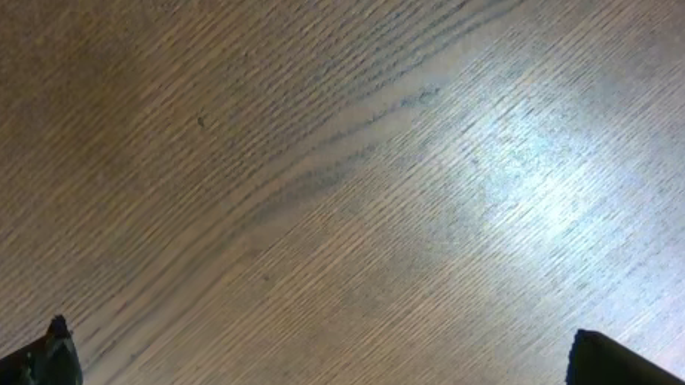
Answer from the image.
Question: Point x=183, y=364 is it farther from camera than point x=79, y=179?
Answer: yes

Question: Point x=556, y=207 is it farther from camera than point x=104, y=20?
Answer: yes

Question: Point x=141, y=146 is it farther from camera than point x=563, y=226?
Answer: no

